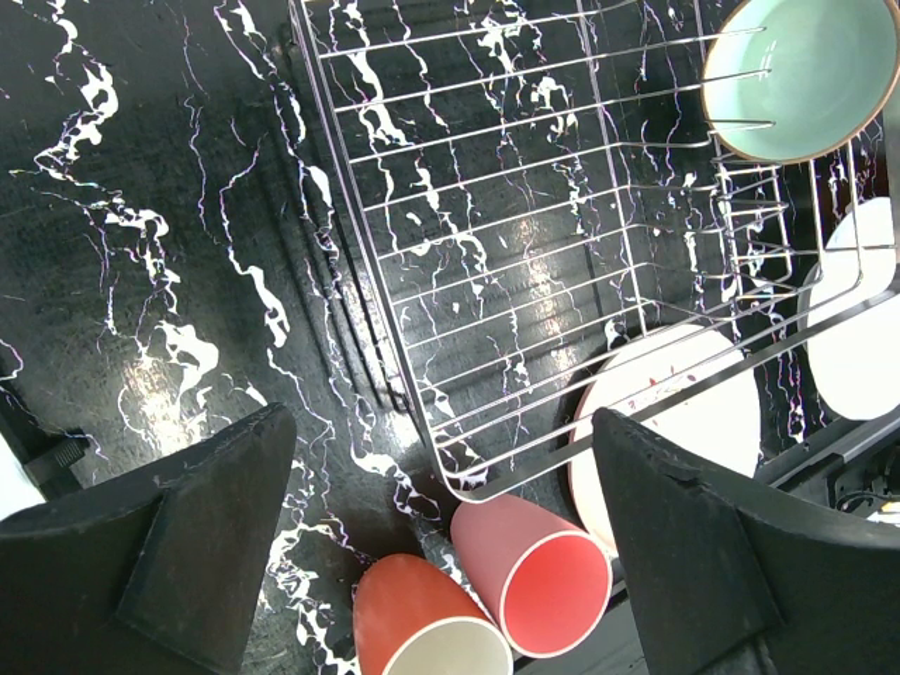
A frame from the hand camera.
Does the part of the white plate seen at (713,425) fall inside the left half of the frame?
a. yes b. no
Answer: b
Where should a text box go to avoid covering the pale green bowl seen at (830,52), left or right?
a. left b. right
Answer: a
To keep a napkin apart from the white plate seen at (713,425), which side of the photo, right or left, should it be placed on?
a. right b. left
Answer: b
